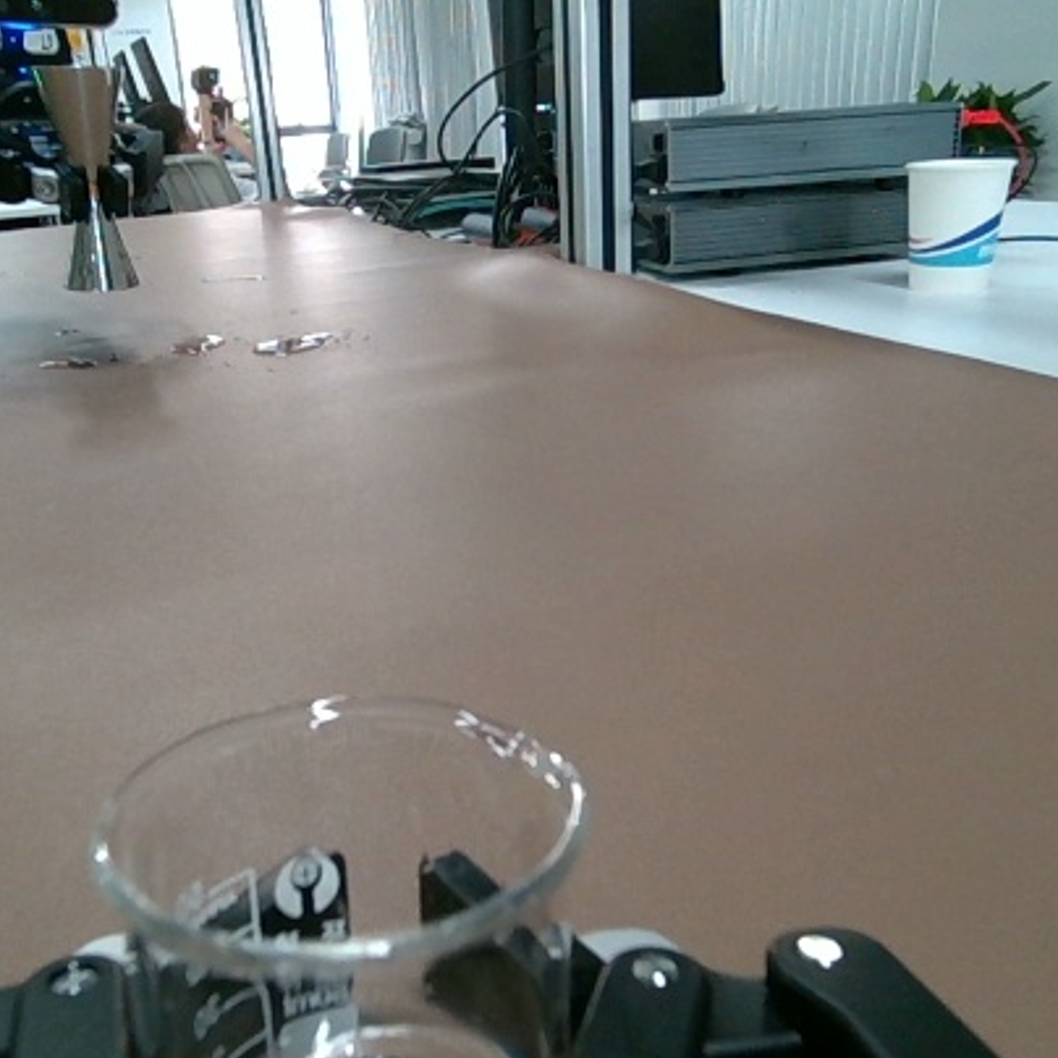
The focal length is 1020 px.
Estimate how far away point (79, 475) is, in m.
0.41
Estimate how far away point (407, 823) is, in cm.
15.6
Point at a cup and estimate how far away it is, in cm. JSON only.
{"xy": [331, 873], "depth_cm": 14.6}
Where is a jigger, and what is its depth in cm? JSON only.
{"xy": [74, 92], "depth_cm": 54.6}
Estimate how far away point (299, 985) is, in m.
0.11
